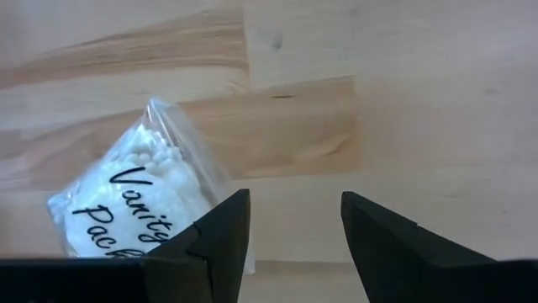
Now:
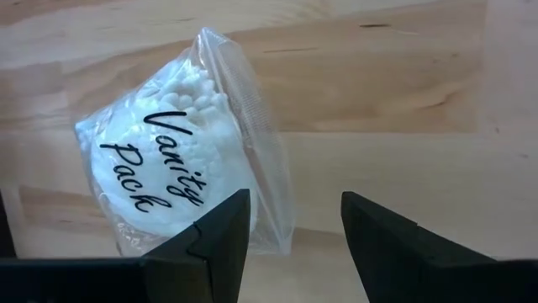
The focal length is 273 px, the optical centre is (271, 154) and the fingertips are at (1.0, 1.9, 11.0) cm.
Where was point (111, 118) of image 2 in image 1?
[80, 187]
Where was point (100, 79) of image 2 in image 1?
[60, 143]
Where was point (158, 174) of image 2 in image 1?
[129, 226]
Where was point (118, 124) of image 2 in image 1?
[87, 189]
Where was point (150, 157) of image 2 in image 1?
[119, 212]
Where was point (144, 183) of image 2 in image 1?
[117, 238]
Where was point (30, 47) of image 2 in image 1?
out of view
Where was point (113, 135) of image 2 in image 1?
[83, 200]
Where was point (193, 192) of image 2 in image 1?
[163, 234]
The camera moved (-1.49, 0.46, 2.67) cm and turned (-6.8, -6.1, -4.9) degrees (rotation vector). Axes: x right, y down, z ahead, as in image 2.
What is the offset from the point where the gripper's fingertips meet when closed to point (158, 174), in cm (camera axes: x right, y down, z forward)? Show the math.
Match in image 1: (129, 226)
Lens distortion: small
With the camera's turn undone = (129, 226) rotated by (6.8, 6.1, 4.9) degrees = (163, 179)
Disparity in x = 163 − 158 = 5 px, too small to triangulate
Depth by eye ≈ 13.1 cm
Right of the camera = (x − centre x) × depth / focal length = (158 − 271) × 13.1 / 273 = -5.4 cm
Down from the camera = (y − centre y) × depth / focal length = (174 − 154) × 13.1 / 273 = 1.0 cm
Offset = (right, down, depth) − fingertips = (-5.4, 1.0, 13.1) − (1.0, 1.9, 11.0) = (-6.4, -0.9, 2.1) cm
Between the fingers? no
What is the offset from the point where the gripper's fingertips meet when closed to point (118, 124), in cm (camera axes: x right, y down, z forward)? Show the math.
Match in image 1: (87, 189)
Lens distortion: too large to triangulate
Depth by eye ≈ 13.2 cm
Right of the camera = (x − centre x) × depth / focal length = (118 − 271) × 13.2 / 273 = -7.4 cm
Down from the camera = (y − centre y) × depth / focal length = (124 − 154) × 13.2 / 273 = -1.5 cm
Offset = (right, down, depth) − fingertips = (-7.4, -1.5, 13.2) − (1.0, 1.9, 11.0) = (-8.4, -3.4, 2.2) cm
Between the fingers? no
